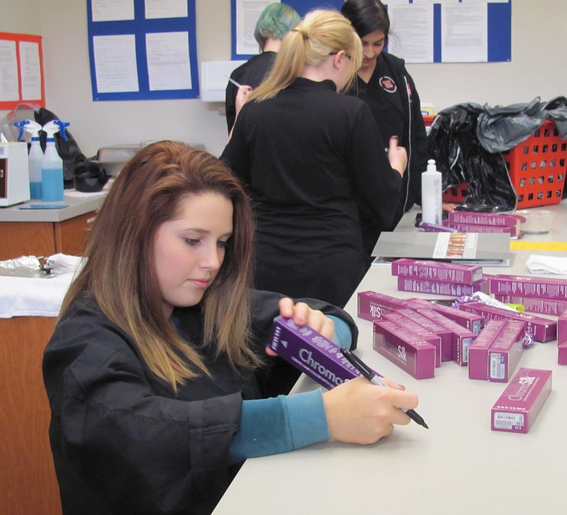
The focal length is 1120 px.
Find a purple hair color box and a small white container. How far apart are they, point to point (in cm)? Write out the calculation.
Purple hair color box: at (530, 320), depth ≈ 176.1 cm
Small white container: at (536, 220), depth ≈ 239.7 cm
Offset across the image ≈ 23.3 cm
Depth offset = 239.7 − 176.1 = 63.6 cm
Total distance = √(offset across the image² + depth offset²) = √(23.3² + 63.6²) = 67.7 cm
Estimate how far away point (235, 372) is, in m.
1.674
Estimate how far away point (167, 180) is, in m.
1.629
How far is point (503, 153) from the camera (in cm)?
263.9
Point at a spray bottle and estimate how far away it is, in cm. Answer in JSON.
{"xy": [53, 163], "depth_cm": 287.2}
